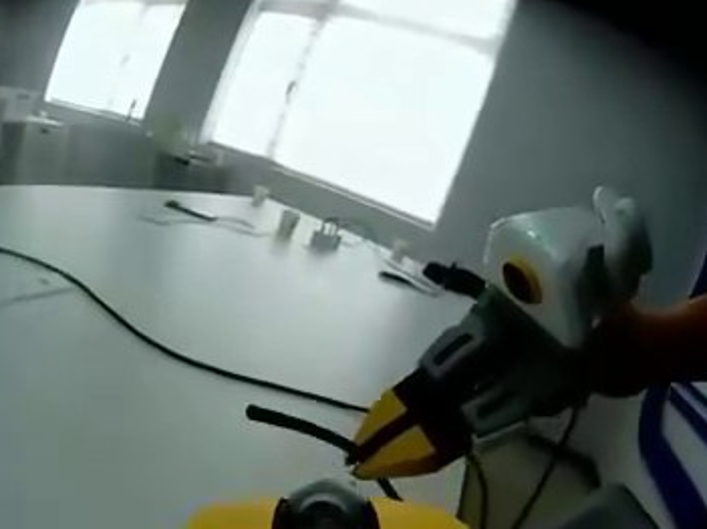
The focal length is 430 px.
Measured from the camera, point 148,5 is 3077 millimetres away.
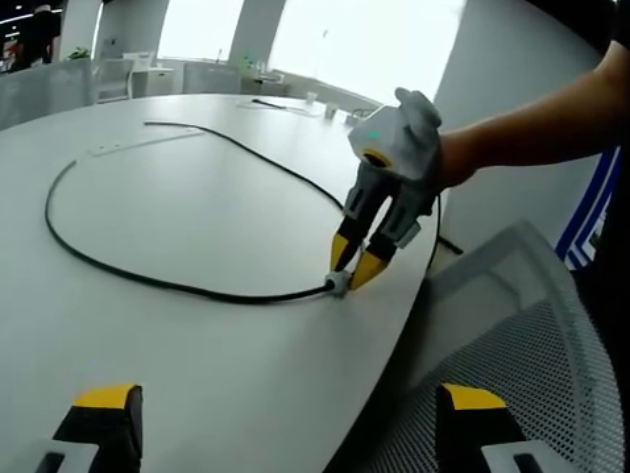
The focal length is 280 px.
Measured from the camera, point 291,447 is 149 millimetres away.
